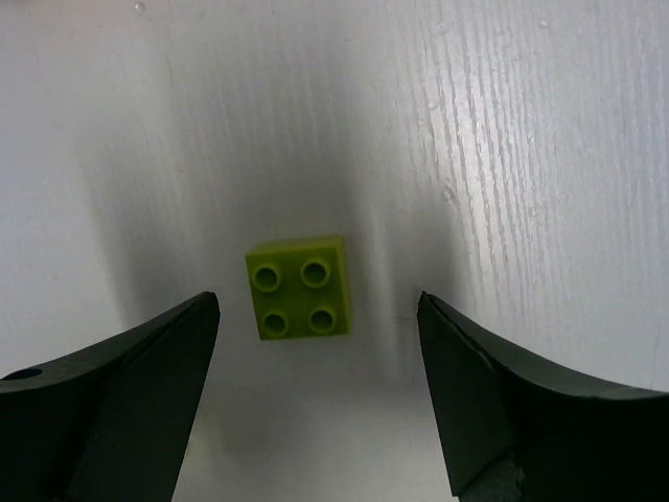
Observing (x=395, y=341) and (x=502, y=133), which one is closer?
(x=502, y=133)

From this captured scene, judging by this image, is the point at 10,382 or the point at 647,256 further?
the point at 647,256

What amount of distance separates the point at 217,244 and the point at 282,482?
10.8 centimetres

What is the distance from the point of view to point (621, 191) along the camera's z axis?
0.440ft

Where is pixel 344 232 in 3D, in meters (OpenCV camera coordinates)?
(0.003, -0.009, 0.148)

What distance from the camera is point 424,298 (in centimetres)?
14.1

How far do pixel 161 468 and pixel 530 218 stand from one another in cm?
13.4

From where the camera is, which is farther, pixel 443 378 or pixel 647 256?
pixel 647 256

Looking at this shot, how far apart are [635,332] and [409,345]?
0.080 m

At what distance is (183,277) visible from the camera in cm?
15.9

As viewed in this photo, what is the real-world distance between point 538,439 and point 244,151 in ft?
0.403

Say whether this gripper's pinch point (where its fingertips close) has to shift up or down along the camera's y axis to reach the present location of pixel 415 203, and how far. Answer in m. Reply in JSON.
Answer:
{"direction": "up", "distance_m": 0.035}

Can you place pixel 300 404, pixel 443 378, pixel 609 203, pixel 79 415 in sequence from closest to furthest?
1. pixel 79 415
2. pixel 443 378
3. pixel 609 203
4. pixel 300 404

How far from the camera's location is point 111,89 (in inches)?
5.69

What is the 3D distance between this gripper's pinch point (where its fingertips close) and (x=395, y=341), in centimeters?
3.4

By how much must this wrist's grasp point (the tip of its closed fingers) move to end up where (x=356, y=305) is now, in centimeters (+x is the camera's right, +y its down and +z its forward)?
(1.5, 0.2, 0.5)

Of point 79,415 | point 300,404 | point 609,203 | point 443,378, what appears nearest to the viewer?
point 79,415

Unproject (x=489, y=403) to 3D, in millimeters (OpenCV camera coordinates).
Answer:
(32, 30, 83)

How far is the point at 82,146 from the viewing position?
0.151 m

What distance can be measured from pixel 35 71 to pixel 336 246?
0.126 m

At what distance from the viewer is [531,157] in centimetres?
13.5

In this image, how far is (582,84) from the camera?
12.8cm

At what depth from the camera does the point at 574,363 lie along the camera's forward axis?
0.150 meters

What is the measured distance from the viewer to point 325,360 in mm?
161

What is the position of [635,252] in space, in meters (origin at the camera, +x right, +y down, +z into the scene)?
(0.102, -0.002, 0.138)

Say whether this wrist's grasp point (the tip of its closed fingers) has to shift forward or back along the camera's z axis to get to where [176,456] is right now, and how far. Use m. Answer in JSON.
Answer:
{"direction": "back", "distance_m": 0.038}
